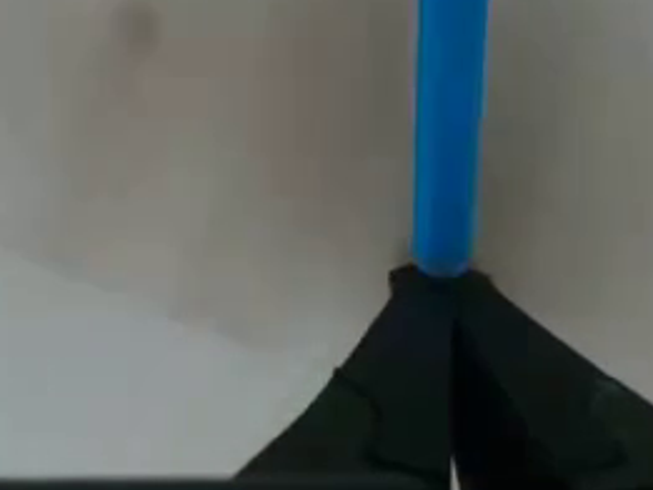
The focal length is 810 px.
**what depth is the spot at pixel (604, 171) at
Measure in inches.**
roughly 3.9 in

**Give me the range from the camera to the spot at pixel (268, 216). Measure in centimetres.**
roughly 10.4 cm

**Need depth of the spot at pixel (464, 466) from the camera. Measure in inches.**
roughly 3.5 in

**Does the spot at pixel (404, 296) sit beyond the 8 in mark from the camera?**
no

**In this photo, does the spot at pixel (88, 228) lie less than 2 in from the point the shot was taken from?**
no

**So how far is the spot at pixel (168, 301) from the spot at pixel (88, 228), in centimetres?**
roughly 1.4 cm

